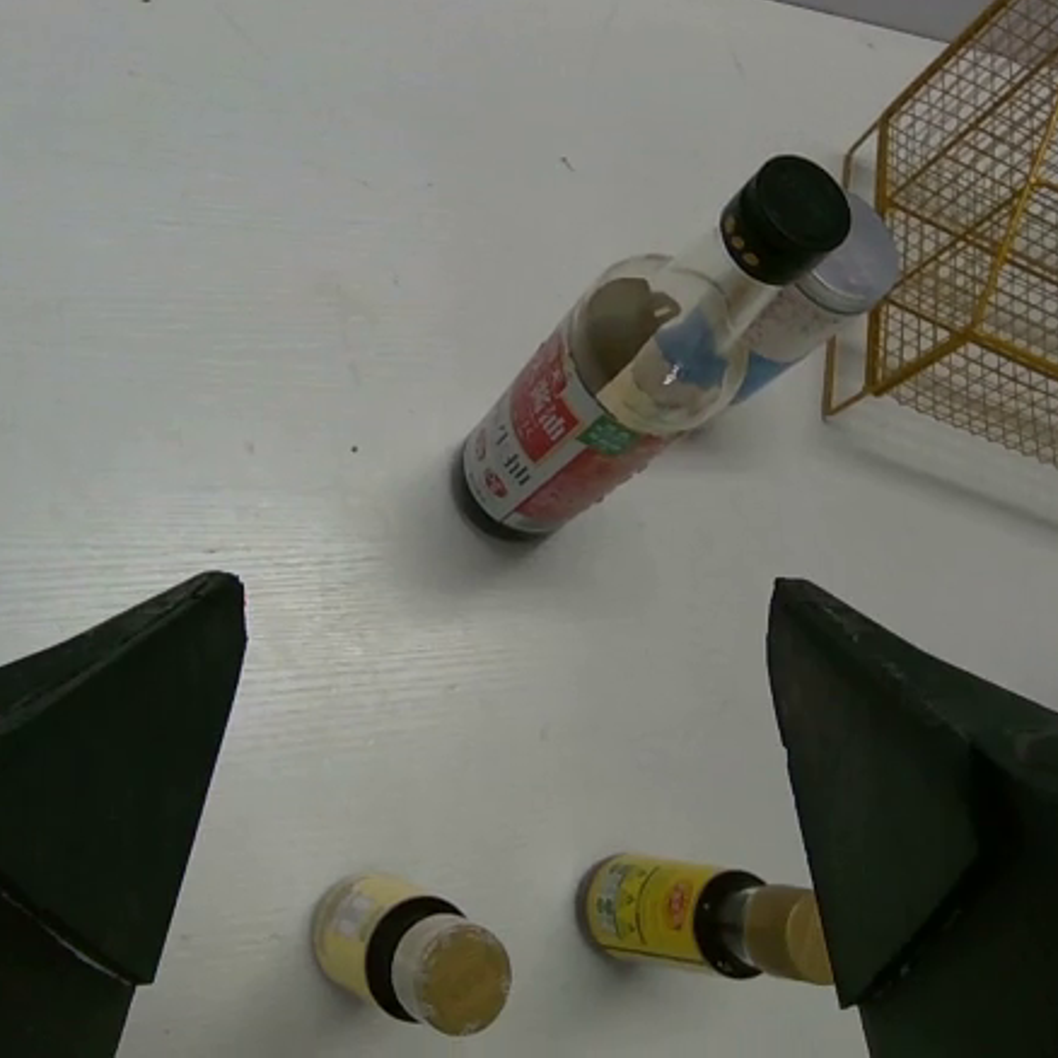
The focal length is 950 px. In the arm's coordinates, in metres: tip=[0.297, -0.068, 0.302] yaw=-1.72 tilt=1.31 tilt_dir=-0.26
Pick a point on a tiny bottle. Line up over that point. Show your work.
Tiny bottle: at (641, 363)
Going straight down, the gripper lands at: (270, 777)
Offset right in the picture ≈ 0.087 m
Offset up in the picture ≈ 0.120 m
Picture right, in the arm's axes = (cos(yaw), sin(yaw)) = (cos(-1.72), sin(-1.72)) = (-0.149, -0.989)
Picture up, in the arm's axes = (-sin(yaw), cos(yaw)) = (0.989, -0.149)
Move = offset right * picture right + offset up * picture up = 0.087 * (-0.149, -0.989) + 0.120 * (0.989, -0.149) = (0.106, -0.104) m
New position = tip + move = (0.297, -0.068) + (0.106, -0.104) = (0.403, -0.172) m
Distance to move = sqrt(0.106^2 + (-0.104)^2) = 0.148 m
Lined up to begin with (within 0.02 m)? 0.148 >= 0.02, so no
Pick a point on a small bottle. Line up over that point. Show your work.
Small bottle: at (399, 948)
Going straight down, the gripper lands at: (270, 777)
Offset right in the picture ≈ 0.028 m
Offset up in the picture ≈ -0.059 m
Picture right, in the arm's axes = (cos(yaw), sin(yaw)) = (cos(-1.72), sin(-1.72)) = (-0.149, -0.989)
Picture up, in the arm's axes = (-sin(yaw), cos(yaw)) = (0.989, -0.149)
Move = offset right * picture right + offset up * picture up = 0.028 * (-0.149, -0.989) + (-0.059) * (0.989, -0.149) = (-0.063, -0.019) m
New position = tip + move = (0.297, -0.068) + (-0.063, -0.019) = (0.234, -0.087) m
Distance to move = sqrt((-0.063)^2 + (-0.019)^2) = 0.066 m
Lined up to begin with (within 0.02 m)? 0.066 >= 0.02, so no
